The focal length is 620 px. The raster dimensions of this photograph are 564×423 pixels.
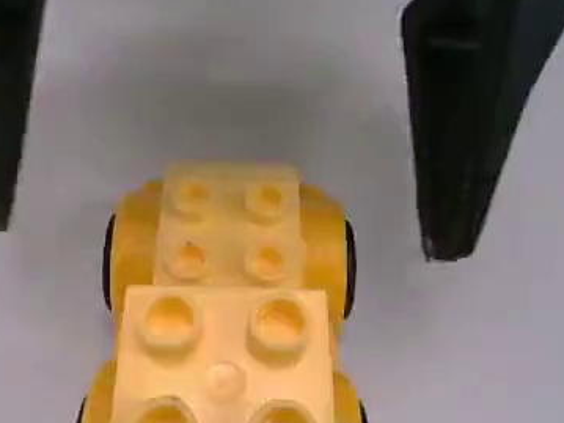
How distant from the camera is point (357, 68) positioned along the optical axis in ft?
0.753

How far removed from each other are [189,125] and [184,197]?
0.074 meters

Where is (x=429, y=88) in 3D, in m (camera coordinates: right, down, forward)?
(0.035, -0.029, 0.152)

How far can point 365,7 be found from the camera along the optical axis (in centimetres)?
25.1

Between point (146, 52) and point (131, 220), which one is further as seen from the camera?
point (146, 52)

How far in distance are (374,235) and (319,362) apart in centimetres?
10.0

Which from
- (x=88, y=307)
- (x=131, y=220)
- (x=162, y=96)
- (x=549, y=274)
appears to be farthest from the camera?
(x=162, y=96)

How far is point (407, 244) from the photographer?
0.611 ft

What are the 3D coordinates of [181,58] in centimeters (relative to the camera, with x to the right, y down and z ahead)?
(-3.7, -5.6, 22.6)

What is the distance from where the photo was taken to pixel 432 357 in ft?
0.543

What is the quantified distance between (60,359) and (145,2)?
0.151 m

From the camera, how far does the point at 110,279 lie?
0.472 ft

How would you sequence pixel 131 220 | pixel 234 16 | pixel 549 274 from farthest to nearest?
1. pixel 234 16
2. pixel 549 274
3. pixel 131 220

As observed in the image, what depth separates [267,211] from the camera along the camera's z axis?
0.445 ft

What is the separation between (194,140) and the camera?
0.666 feet

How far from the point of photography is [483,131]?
125mm

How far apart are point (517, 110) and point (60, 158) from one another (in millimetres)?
137

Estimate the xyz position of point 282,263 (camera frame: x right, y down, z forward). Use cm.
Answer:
(0.0, 1.1, 13.0)

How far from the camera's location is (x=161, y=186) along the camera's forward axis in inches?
5.88

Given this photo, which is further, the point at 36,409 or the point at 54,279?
the point at 54,279

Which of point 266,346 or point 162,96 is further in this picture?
point 162,96

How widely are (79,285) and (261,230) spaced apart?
0.211 feet

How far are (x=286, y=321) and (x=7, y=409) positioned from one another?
92 mm
